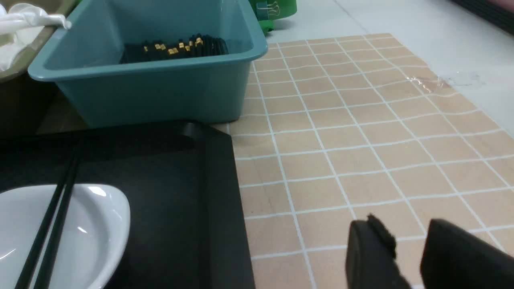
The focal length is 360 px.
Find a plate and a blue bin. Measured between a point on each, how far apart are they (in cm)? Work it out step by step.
Plate: at (97, 223), depth ≈ 28.3 cm
Blue bin: at (190, 88), depth ≈ 36.5 cm
Offset in the image plane ≈ 13.0 cm
Depth offset = 36.5 − 28.3 = 8.2 cm
Straight-line distance = √(offset in the image plane² + depth offset²) = √(13.0² + 8.2²) = 15.4 cm
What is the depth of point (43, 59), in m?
0.356
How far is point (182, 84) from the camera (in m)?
0.359
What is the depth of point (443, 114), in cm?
41.5
